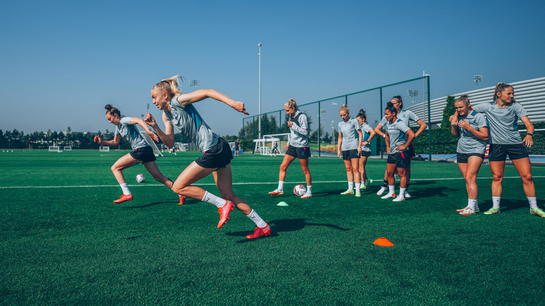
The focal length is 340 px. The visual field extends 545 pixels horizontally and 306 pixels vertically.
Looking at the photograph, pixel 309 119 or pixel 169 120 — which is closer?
pixel 169 120

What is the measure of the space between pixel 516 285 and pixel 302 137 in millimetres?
5154

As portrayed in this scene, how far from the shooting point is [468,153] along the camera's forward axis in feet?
18.4

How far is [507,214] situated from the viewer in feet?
17.7

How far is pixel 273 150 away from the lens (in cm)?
3794

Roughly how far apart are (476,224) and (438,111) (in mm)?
47890

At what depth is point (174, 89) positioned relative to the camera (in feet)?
13.1

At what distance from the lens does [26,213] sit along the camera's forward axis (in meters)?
5.29

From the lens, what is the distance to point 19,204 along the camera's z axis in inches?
238

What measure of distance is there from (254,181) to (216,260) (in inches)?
288

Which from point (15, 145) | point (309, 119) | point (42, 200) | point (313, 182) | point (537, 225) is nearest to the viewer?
point (537, 225)

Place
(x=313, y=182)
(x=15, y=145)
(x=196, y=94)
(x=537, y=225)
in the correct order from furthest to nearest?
(x=15, y=145) > (x=313, y=182) > (x=537, y=225) > (x=196, y=94)

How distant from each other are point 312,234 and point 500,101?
12.0 ft

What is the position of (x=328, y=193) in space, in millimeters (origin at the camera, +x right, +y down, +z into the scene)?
(1288, 931, 7891)

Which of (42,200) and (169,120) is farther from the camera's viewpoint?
(42,200)

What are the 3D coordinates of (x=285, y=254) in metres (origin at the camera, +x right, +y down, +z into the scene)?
(0.13, 1.02, 3.43)

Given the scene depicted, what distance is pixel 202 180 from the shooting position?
418 inches

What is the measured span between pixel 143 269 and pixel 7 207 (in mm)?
4359

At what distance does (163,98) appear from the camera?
3885 mm

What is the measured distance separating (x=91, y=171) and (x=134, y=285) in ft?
43.2

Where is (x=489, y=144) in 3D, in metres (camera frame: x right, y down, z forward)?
(3.46, -0.14, 5.50)

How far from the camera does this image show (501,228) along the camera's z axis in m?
4.47

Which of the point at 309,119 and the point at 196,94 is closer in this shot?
the point at 196,94
